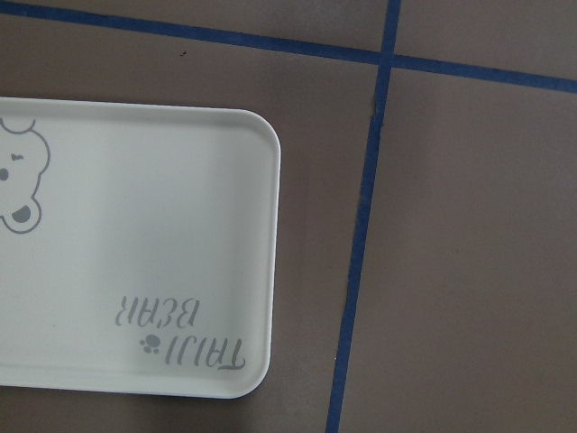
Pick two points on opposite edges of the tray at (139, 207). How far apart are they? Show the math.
Real span ≈ 22.8 cm
Edge pixels: (126, 392), (141, 104)
Span in the image = √((141 - 126)² + (392 - 104)²) = 288 px
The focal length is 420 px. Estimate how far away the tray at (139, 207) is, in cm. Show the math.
Distance = focal length · real span / span in the image = 420 · 22.8 / 288 = 33.2 cm
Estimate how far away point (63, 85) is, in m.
0.331
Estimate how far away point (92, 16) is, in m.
0.330
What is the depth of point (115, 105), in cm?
32.8
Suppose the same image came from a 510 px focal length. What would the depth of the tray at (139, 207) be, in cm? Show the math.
Distance = focal length · real span / span in the image = 510 · 22.8 / 288 = 40.4 cm
